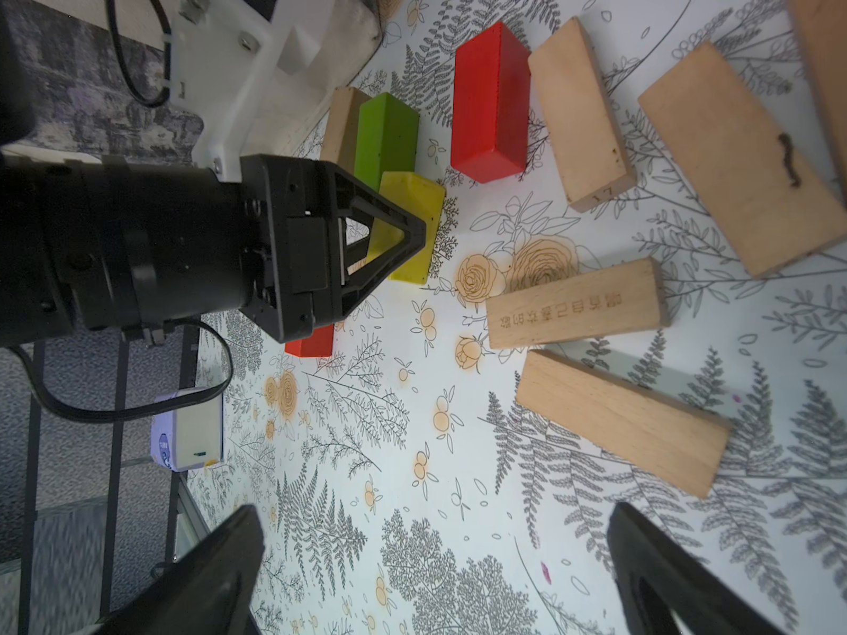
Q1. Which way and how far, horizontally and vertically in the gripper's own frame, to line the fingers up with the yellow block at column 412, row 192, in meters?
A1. 0.012 m to the left and 0.056 m up.

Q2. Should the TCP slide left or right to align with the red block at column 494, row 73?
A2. Right.

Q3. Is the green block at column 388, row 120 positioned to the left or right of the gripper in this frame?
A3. Left.

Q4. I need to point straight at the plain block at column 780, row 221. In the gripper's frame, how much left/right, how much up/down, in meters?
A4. 0.105 m to the right and 0.065 m up.

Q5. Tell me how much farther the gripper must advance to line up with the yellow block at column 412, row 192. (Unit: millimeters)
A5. Approximately 159 mm.

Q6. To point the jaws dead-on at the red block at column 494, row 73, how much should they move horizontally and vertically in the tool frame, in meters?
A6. 0.028 m to the right and 0.110 m up.

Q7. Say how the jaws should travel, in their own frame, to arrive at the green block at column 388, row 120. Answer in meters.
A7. 0.029 m to the left, 0.093 m up and 0.194 m forward.

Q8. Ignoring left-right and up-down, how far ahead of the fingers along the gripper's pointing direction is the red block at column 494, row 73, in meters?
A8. Approximately 0.136 m.

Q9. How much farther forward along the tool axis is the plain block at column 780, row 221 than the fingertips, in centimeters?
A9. Approximately 4.7 cm.

